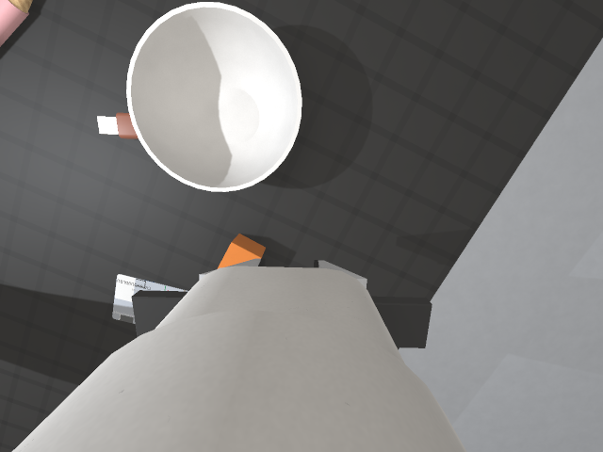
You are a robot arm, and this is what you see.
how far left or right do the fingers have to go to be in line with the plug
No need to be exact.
Left 147 millimetres.

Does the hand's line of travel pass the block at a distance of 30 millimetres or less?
No.

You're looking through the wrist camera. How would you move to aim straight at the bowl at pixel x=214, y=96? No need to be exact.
Left 68 millimetres and up 117 millimetres.

